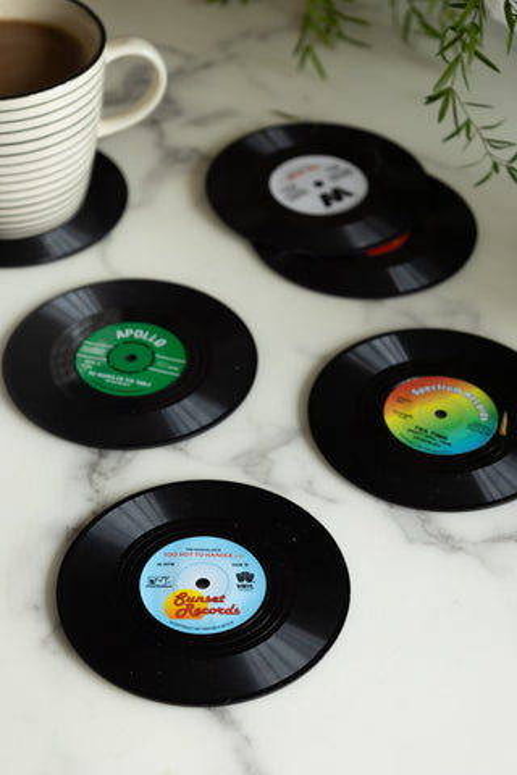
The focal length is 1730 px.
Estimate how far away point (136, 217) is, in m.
0.824
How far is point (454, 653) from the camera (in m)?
0.656
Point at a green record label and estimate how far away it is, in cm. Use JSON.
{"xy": [131, 359], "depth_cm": 74.1}
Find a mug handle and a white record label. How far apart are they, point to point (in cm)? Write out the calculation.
Mug handle: at (149, 92), depth: about 82.2 cm
White record label: at (319, 184), depth: about 82.3 cm
Gap across the image: about 9.2 cm
Depth gap = 82.3 - 82.2 = 0.1 cm
Total distance = sqrt(gap across the image^2 + depth gap^2) = sqrt(9.2^2 + 0.1^2) = 9.2 cm
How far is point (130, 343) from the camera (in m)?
0.747
